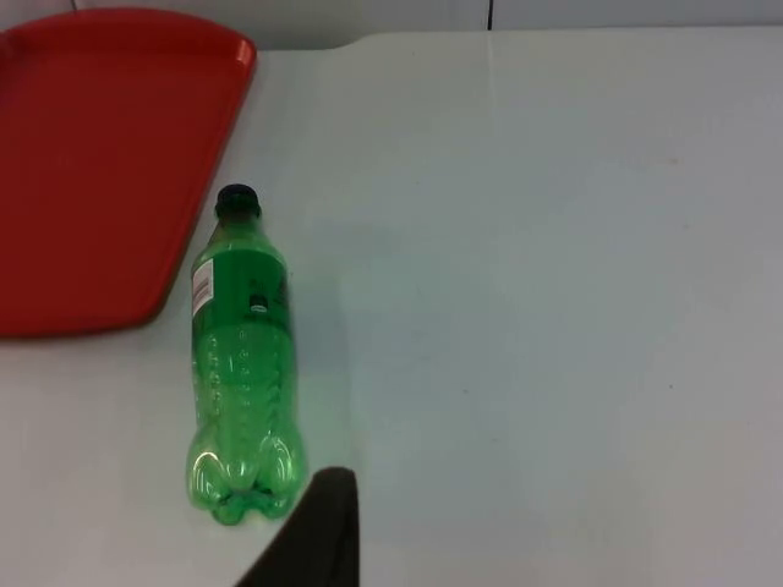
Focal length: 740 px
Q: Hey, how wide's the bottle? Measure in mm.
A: 57 mm.
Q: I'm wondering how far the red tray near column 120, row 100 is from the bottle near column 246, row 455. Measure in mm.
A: 408 mm.
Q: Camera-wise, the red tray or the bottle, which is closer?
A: The bottle.
